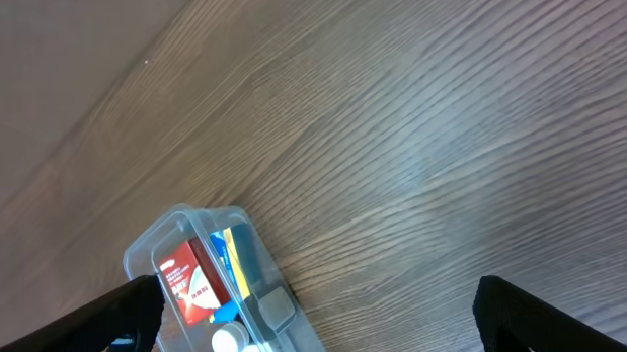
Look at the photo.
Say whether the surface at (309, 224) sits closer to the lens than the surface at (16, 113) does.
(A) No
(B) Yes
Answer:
(B)
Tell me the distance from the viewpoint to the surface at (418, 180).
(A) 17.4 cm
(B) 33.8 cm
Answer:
(B)
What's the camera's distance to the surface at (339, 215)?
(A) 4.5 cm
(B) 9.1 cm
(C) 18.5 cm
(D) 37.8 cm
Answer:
(D)
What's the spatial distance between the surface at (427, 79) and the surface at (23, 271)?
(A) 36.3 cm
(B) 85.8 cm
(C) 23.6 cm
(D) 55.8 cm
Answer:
(B)
